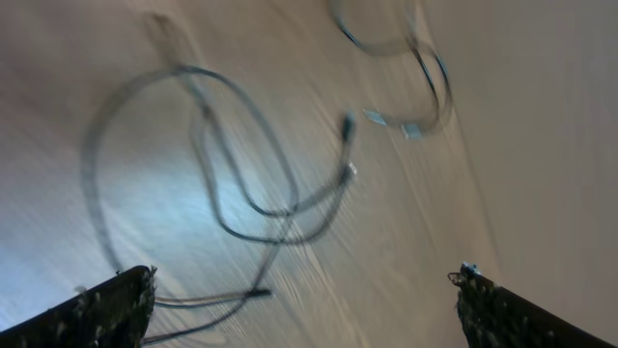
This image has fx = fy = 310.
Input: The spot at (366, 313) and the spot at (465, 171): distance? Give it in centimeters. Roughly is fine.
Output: 34 centimeters
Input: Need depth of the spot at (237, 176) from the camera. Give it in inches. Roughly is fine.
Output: 15 inches
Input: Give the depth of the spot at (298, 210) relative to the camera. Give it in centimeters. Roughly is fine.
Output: 44 centimeters
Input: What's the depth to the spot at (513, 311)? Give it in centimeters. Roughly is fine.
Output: 7 centimeters
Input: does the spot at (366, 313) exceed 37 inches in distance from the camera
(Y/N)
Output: N
